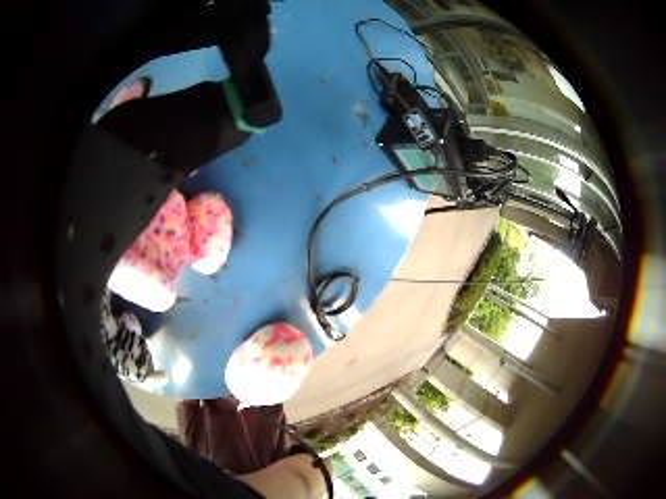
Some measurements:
In terms of distance from the camera, does point column 431, row 154 exceed point column 257, row 306?
Nope.
Find out if point column 348, row 142 is farther than 10 cm from the camera
Yep.
Where along the depth axis is point column 313, row 175, counting from the camera, in centimeters?
16.5 cm.
Compared to point column 244, row 296, how much farther from the lens is point column 363, row 211, in centimeters?
5.5 cm.
please estimate depth for point column 290, row 302
Answer in centimeters.
20.7 cm.
Give an estimate of the distance between point column 244, row 296 and point column 431, row 154. Answer in centimeters.
27.1 cm.
